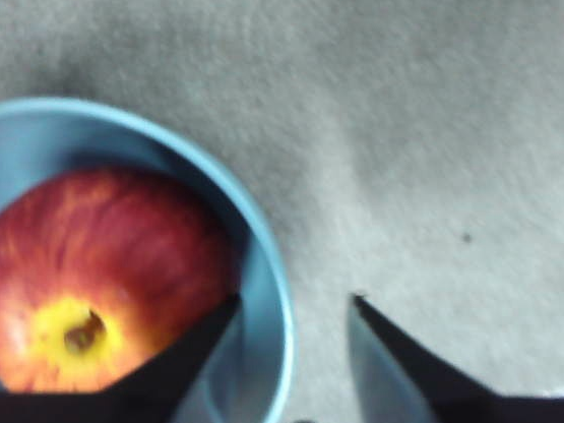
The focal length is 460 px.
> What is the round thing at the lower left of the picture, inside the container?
A red and yellow apple
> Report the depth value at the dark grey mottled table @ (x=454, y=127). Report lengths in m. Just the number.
0.160
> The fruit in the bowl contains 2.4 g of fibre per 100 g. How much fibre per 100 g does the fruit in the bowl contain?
2.4 g
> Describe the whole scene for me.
A red apple with a yellow patch around its stem sits in a blue bowl on a mottled grey surface. The bowl is cut off by the left side of the picture, and two dark gripper fingers reach in from the bottom. The picture is rather blurry.
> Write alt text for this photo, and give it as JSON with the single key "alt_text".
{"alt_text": "A red and yellow apple in a blue bowl on a grey surface, with dark gripper fingers at the bottom edge"}
